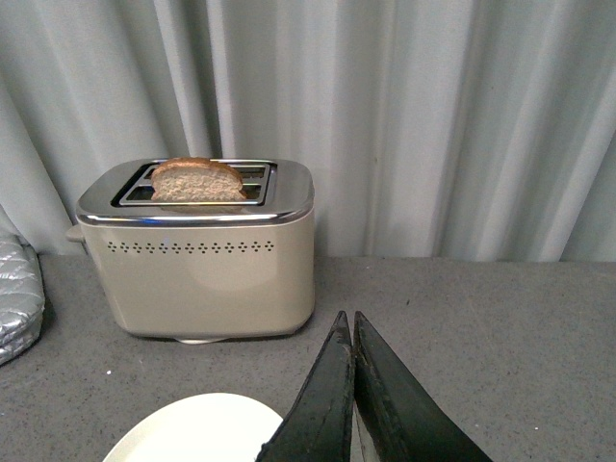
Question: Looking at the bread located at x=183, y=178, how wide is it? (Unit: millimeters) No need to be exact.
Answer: approximately 46 millimeters

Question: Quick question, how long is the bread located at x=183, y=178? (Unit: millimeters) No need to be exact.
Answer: approximately 90 millimeters

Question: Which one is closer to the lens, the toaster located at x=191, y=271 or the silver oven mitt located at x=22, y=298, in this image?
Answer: the toaster

